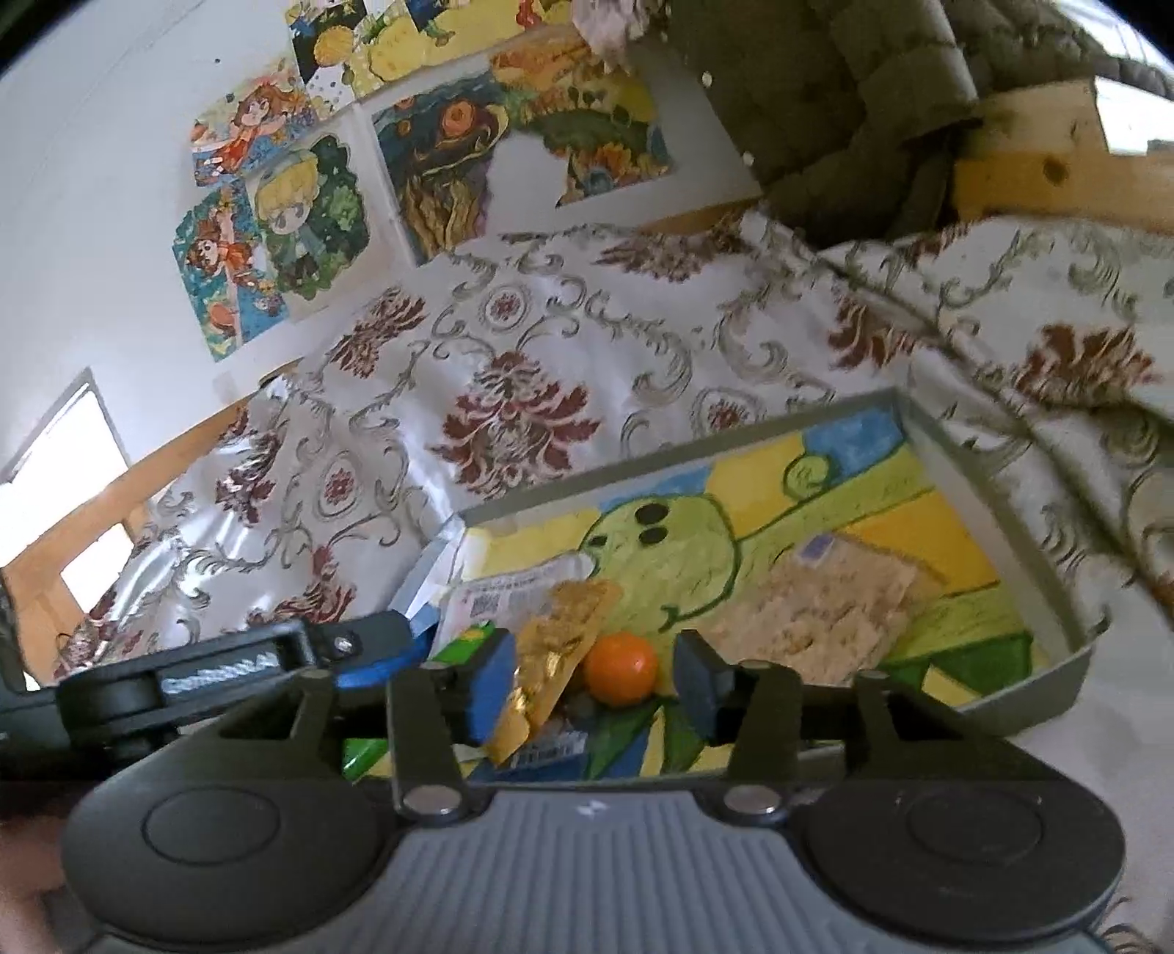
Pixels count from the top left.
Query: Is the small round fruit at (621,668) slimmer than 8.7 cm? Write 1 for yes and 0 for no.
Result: 1
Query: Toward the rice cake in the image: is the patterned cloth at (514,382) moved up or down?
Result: down
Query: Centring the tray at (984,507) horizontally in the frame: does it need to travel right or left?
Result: left
